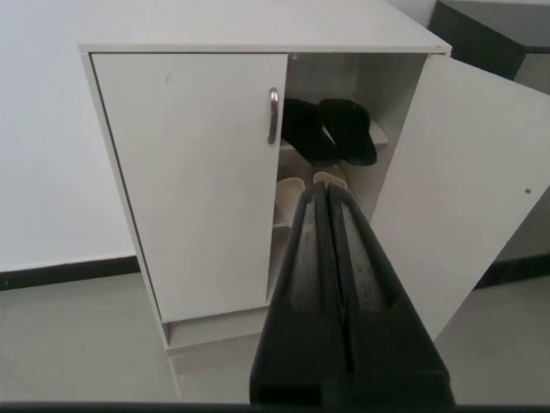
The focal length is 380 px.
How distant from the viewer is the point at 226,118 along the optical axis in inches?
21.68

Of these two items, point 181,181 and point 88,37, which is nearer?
point 88,37

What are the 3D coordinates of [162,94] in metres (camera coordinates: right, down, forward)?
(-0.147, -0.146, 0.504)

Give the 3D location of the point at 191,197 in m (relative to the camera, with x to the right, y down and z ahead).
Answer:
(-0.137, -0.015, 0.636)

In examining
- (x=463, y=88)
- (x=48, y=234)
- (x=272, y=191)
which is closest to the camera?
(x=463, y=88)

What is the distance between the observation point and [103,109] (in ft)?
1.62

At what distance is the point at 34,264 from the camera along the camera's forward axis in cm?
105.4

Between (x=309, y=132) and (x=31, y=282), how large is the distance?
90.7cm

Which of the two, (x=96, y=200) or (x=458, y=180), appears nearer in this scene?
(x=458, y=180)

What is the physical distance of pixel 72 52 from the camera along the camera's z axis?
707 millimetres

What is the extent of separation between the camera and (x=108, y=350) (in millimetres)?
985

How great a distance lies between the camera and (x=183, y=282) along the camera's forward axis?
2.594 ft

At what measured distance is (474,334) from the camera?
1.09 metres

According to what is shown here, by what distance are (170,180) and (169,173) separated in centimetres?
1.5

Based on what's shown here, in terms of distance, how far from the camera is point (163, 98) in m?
0.51

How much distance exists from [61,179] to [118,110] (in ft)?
1.60

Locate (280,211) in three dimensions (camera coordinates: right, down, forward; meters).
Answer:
(0.012, 0.011, 0.857)

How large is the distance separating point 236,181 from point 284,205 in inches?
9.84

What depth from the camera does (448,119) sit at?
602 millimetres

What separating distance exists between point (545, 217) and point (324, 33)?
2.767 ft

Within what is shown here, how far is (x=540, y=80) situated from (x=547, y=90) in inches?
1.31

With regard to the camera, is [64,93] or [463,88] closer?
[463,88]

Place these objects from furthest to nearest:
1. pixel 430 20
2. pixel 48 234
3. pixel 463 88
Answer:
pixel 48 234
pixel 430 20
pixel 463 88
